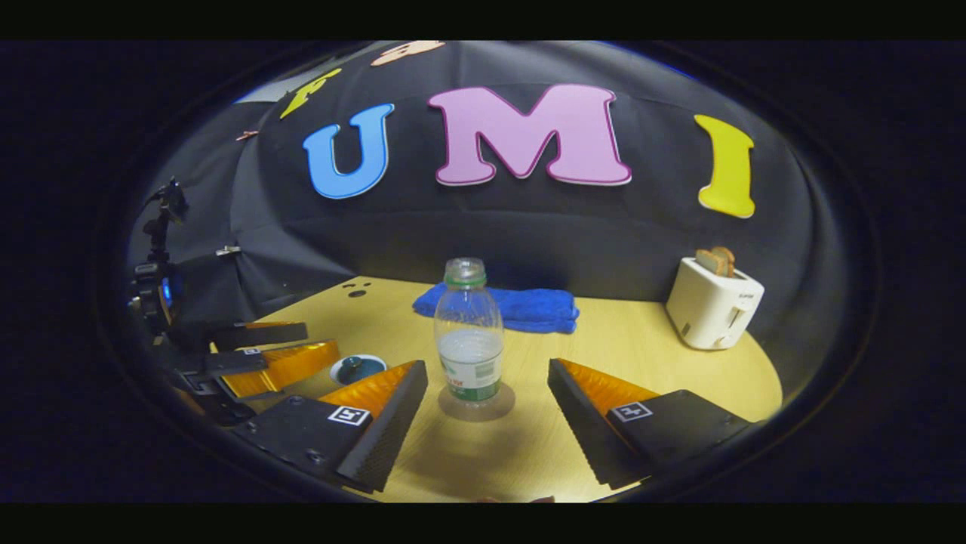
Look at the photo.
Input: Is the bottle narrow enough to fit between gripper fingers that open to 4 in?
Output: yes
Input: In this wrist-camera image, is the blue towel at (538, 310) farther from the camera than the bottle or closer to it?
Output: farther
